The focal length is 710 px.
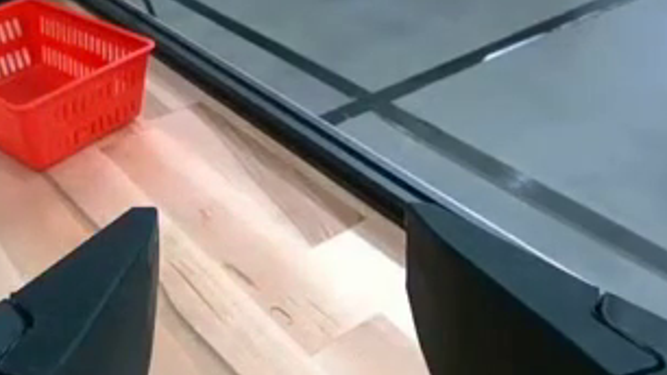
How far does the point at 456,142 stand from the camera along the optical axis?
6.604ft

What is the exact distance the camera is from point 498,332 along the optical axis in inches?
3.22

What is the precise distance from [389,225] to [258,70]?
1957 millimetres

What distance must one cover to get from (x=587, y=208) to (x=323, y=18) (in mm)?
1250

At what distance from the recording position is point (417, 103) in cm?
217.9

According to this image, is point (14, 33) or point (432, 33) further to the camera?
point (432, 33)

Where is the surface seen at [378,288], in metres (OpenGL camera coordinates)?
(0.021, -0.050, -0.369)

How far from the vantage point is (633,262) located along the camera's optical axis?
1.662m

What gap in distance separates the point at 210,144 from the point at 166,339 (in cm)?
16.4

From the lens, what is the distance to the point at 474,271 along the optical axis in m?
0.086

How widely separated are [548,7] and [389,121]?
3.418ft

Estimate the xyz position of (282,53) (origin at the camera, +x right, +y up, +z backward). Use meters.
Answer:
(-0.179, 0.461, -2.418)

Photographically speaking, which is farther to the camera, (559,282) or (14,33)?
(14,33)

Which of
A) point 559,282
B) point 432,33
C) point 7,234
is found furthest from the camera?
point 432,33

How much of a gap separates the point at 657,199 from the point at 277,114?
1.592m

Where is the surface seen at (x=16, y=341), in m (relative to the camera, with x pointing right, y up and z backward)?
(-0.029, -0.014, -0.064)

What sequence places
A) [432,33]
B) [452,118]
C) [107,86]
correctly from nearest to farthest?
[107,86], [452,118], [432,33]

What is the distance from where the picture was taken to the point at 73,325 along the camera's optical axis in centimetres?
6.8

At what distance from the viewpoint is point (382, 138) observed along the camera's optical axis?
202.1 centimetres

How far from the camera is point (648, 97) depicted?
2234mm

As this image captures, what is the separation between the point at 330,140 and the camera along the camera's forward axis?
0.444 m

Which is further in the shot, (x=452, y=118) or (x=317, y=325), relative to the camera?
(x=452, y=118)

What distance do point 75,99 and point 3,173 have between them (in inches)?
2.76
